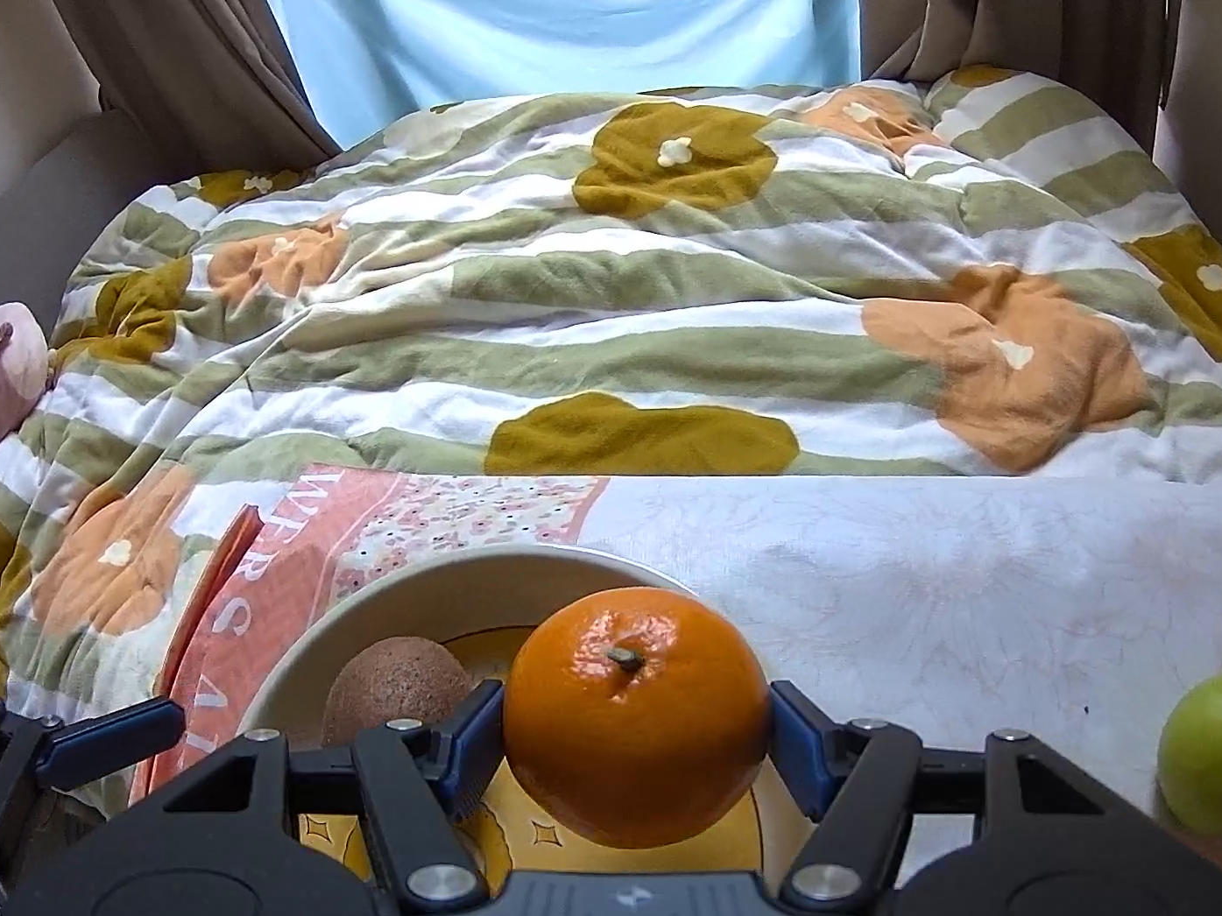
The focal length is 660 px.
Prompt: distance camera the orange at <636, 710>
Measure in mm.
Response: 114 mm

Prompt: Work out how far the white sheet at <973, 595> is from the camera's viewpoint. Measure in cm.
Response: 21.7 cm

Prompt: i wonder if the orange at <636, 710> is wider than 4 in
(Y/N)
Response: N

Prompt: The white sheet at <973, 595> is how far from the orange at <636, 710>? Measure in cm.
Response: 16.3 cm

